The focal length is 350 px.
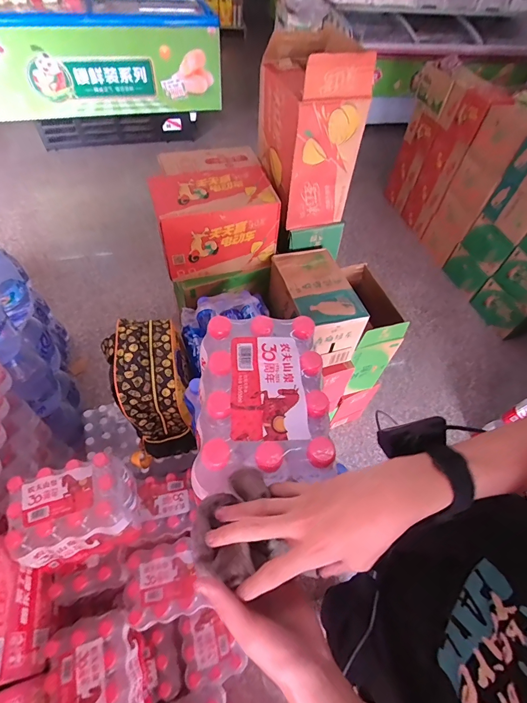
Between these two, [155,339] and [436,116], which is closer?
[155,339]

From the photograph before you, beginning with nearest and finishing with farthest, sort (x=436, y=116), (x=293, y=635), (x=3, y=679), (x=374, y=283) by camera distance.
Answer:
1. (x=293, y=635)
2. (x=3, y=679)
3. (x=374, y=283)
4. (x=436, y=116)

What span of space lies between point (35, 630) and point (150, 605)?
0.852 ft

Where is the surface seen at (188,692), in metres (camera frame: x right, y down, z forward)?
(-0.212, 0.968, 0.986)

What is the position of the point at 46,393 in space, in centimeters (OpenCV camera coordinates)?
(-74.7, 14.5, 119.7)

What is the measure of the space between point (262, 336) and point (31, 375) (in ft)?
3.294

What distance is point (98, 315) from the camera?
2016mm

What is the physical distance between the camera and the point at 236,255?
107.2 cm

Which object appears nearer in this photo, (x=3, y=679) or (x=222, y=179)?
(x=3, y=679)

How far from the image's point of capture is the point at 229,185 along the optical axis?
0.994 metres

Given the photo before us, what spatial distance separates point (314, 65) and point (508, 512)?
901mm

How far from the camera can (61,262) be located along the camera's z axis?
6.838 feet

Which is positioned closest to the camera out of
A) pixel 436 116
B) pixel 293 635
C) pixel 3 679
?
pixel 293 635

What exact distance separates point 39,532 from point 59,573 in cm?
21.5

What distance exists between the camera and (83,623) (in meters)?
0.868

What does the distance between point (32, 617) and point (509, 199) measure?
274.6cm

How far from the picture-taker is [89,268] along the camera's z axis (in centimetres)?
210.2

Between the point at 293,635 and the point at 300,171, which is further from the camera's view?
the point at 300,171

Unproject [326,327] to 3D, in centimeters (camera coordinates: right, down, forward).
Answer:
(17.6, -6.6, 98.0)

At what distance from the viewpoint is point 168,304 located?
2153 millimetres

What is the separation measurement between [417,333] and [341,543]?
205.3 centimetres

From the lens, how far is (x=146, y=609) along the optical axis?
34.53 inches

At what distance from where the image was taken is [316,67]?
76.1cm
